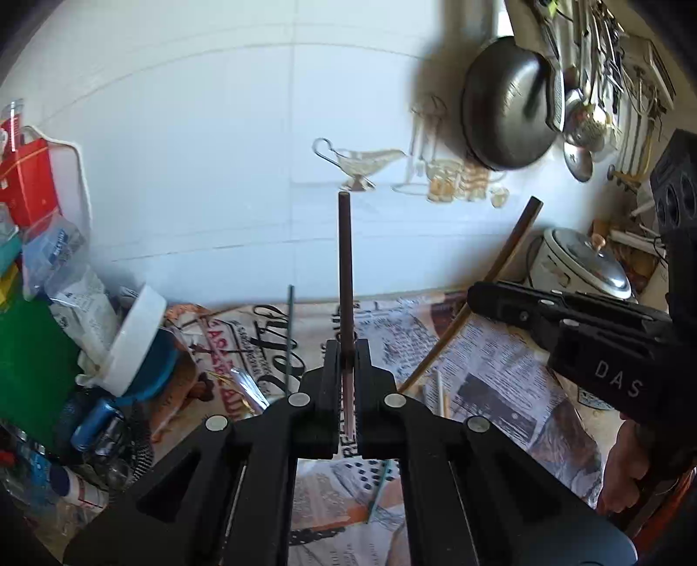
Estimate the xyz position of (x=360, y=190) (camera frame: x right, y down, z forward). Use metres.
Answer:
(0.016, -0.133, 0.380)

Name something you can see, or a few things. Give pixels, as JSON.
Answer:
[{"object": "dark chopstick", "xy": [346, 270]}]

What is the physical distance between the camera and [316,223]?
39.9cm

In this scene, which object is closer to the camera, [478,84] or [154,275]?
[478,84]

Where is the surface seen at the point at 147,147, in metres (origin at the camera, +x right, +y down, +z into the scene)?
(-0.277, -0.182, 0.255)

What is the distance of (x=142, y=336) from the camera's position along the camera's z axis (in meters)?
0.262

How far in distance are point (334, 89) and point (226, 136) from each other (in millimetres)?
152

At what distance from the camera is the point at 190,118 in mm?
254

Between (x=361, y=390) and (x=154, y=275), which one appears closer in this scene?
(x=361, y=390)

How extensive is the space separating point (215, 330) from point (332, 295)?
232 mm

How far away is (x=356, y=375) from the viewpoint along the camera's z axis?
95mm

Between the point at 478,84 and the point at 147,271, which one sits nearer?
the point at 478,84

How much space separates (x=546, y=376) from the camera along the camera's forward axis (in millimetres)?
410

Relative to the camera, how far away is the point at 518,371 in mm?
428

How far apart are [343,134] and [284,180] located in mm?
102

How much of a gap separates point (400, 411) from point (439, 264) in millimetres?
467

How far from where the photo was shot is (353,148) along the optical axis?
13.33 inches

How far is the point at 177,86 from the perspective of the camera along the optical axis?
0.220 metres
